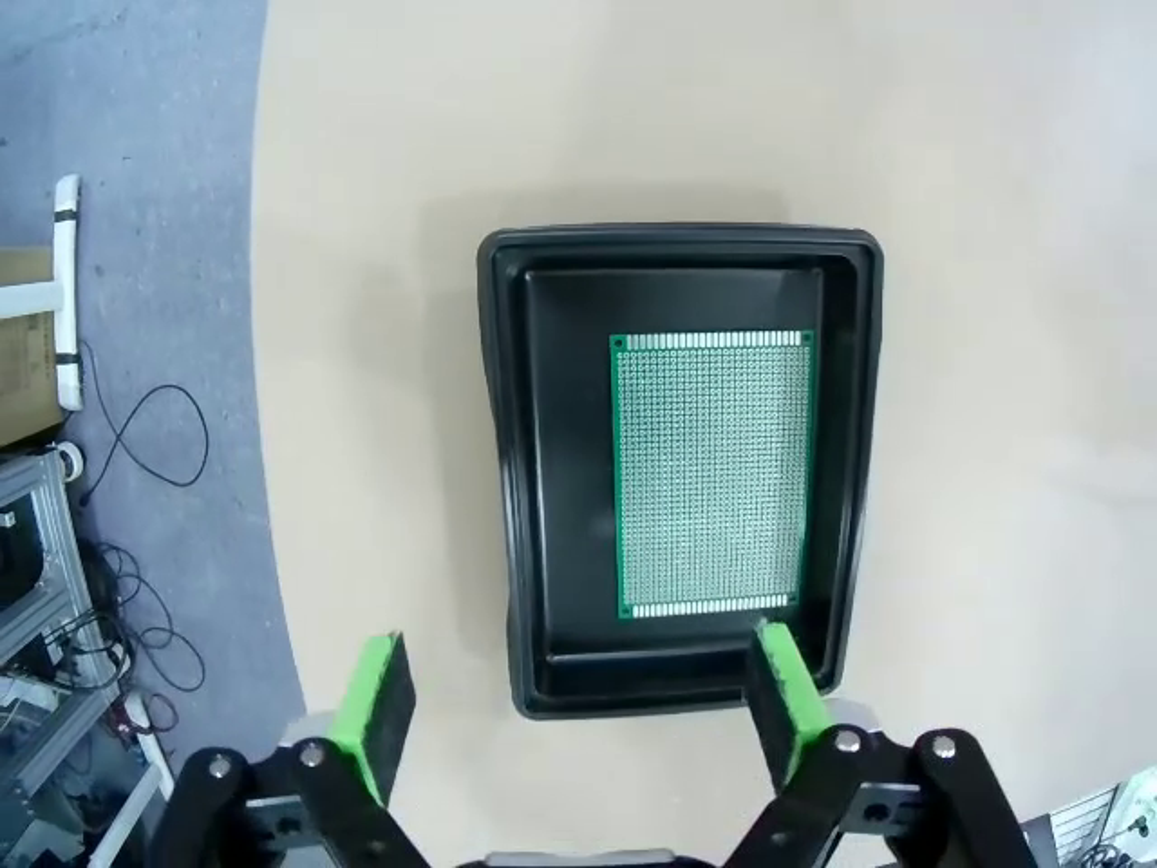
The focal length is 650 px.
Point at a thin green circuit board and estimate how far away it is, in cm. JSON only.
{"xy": [713, 411], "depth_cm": 24.5}
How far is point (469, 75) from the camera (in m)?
0.210
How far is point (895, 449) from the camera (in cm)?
25.6
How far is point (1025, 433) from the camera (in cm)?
25.6
